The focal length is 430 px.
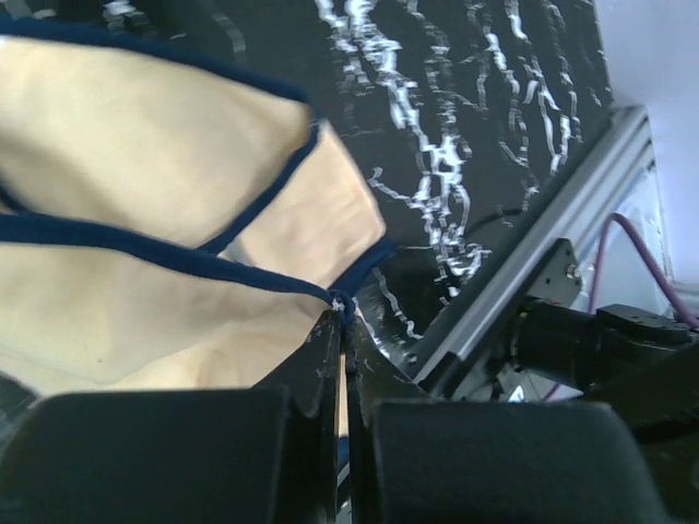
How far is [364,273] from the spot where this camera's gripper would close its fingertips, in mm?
122

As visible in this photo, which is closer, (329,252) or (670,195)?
(329,252)

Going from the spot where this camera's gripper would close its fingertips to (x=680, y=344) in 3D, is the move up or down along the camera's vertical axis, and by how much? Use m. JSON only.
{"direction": "down", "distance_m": 0.031}

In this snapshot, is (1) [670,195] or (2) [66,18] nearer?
(2) [66,18]

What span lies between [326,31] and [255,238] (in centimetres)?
12.3

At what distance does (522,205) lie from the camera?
369mm

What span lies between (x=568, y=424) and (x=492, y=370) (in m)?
0.352

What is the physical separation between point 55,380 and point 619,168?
0.533m

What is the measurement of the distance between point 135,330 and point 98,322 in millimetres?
15

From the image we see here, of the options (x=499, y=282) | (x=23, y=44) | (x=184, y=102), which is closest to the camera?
(x=23, y=44)

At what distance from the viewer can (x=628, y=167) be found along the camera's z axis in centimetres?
47.7

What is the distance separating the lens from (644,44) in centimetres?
43.3

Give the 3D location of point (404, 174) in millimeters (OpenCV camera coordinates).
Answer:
(36, -61, 284)

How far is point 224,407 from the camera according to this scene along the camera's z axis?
3.3cm

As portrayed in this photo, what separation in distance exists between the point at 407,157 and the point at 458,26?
102 mm

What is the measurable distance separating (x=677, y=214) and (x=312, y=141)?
541mm

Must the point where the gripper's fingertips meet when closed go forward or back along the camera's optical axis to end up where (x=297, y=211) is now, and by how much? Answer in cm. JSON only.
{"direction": "forward", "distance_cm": 8.6}

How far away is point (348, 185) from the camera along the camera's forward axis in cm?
24.9

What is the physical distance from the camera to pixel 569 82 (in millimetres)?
386

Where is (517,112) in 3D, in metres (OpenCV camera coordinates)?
(0.136, -0.125, 0.346)

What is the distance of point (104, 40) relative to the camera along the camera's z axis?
175 mm

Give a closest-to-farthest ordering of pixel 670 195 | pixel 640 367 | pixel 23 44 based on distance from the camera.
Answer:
pixel 23 44
pixel 640 367
pixel 670 195

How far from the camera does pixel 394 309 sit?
0.297 meters

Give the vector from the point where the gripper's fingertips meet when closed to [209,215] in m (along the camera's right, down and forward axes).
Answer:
(-0.067, -0.044, 0.057)

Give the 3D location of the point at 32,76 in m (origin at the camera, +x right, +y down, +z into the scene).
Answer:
(-0.124, -0.073, 0.163)

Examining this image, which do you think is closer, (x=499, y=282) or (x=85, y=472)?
(x=85, y=472)

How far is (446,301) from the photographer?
0.327 metres
